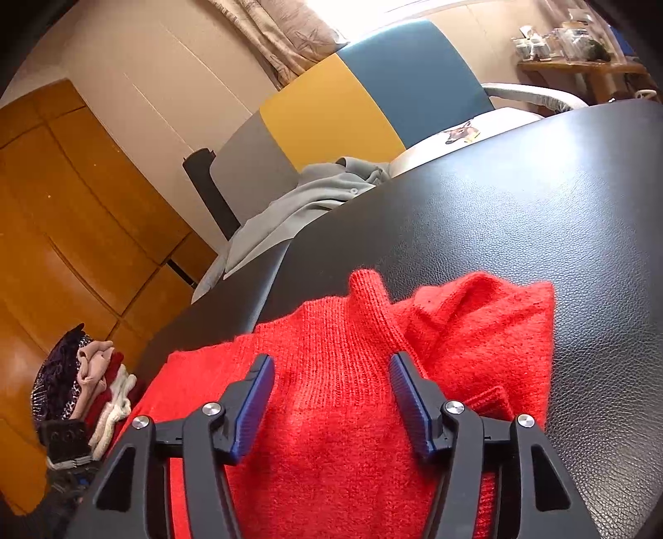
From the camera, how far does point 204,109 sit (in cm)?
91.8

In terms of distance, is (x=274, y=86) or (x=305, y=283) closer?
(x=305, y=283)

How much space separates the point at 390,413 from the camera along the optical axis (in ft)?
0.32

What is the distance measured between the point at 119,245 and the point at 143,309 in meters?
0.37

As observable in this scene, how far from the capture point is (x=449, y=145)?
48.7cm

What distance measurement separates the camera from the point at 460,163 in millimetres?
265

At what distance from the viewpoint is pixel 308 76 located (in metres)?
0.66

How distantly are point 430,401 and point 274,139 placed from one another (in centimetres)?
96.8

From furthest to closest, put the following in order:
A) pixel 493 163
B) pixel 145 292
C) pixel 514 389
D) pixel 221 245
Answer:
pixel 221 245 > pixel 145 292 > pixel 493 163 > pixel 514 389

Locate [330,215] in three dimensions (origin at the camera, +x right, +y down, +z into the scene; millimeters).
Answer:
(-1, -122, 404)

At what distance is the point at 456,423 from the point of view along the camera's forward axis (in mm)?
65

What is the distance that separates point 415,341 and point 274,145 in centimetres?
92.9

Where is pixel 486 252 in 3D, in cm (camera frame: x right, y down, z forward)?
(11.2, -2.8, 15.8)

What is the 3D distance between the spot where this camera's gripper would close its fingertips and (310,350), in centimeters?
1.7

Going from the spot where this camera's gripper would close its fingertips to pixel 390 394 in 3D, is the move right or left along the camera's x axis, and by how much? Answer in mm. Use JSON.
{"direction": "right", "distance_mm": 25}

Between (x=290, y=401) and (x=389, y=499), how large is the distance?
67 mm

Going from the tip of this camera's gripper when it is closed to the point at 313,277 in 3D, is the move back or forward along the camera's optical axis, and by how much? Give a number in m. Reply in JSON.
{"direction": "forward", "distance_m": 0.160}

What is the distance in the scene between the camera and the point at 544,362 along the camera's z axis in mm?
76

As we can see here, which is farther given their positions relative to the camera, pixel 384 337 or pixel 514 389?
pixel 384 337

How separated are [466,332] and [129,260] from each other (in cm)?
141.4

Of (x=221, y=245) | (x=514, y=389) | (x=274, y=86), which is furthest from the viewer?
(x=221, y=245)

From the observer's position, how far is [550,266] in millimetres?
115

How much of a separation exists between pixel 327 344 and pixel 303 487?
2.99 inches

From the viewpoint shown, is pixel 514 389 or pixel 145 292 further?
pixel 145 292

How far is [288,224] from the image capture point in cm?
69.2

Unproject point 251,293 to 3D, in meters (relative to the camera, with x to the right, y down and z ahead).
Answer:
(-0.124, 0.005, 0.387)

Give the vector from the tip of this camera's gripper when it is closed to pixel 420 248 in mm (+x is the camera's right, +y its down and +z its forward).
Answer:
(76, -72, 79)
